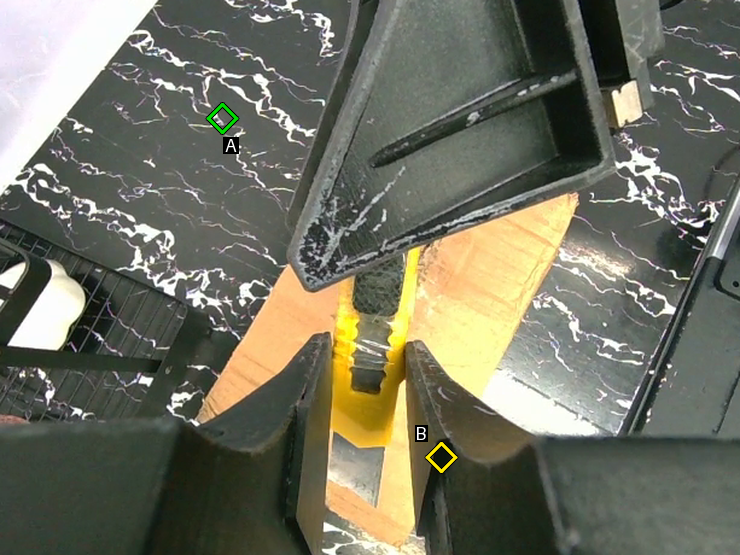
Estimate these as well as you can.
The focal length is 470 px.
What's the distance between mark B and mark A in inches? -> About 21.7 in
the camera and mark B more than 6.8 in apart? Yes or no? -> No
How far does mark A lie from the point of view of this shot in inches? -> About 21.7 in
